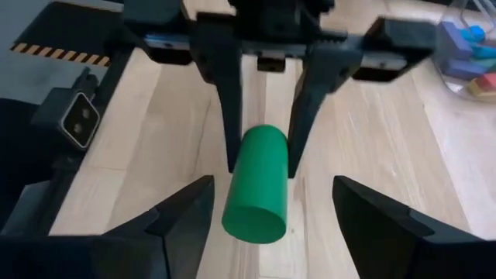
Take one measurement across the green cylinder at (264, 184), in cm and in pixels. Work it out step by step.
True span ≈ 2.7 cm
Edge pixels: (231, 183), (286, 185)
Span in pixels = √((286 − 231)² + (185 − 183)²) = 55 px
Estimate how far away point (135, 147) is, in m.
0.270
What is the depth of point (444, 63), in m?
0.411
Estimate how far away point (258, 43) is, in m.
0.159
